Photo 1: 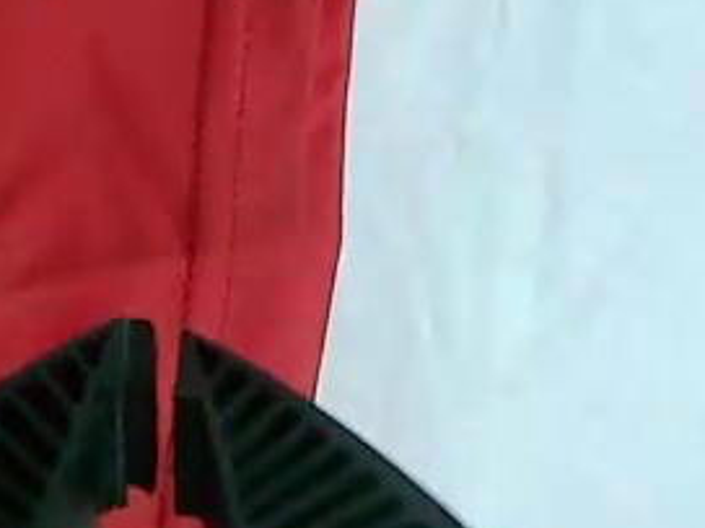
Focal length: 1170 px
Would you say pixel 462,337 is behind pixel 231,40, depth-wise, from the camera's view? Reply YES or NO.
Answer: YES
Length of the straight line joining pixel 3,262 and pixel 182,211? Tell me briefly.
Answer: approx 29 mm
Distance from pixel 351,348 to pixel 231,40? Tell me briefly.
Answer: Just about 64 mm.
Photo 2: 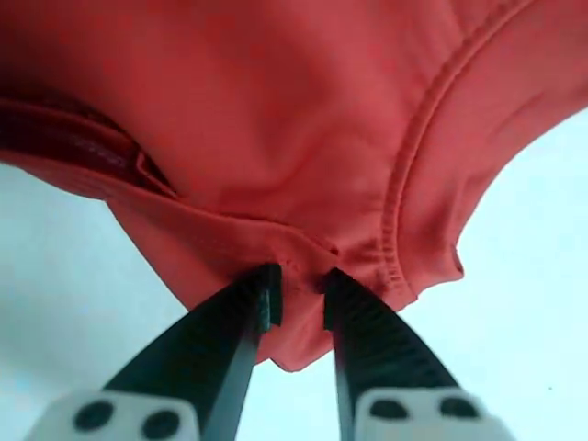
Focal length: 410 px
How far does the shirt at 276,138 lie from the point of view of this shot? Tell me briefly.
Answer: About 118 mm from the camera.
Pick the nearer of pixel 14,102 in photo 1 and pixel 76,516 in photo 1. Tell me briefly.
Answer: That would be pixel 76,516 in photo 1.
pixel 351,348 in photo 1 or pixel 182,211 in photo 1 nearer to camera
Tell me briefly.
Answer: Pixel 182,211 in photo 1 is closer.
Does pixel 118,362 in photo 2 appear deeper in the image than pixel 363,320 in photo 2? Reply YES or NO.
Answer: YES
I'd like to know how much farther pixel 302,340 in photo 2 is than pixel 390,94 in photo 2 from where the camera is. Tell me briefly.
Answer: Just about 42 mm.
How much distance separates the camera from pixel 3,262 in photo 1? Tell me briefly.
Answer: 175 mm from the camera.
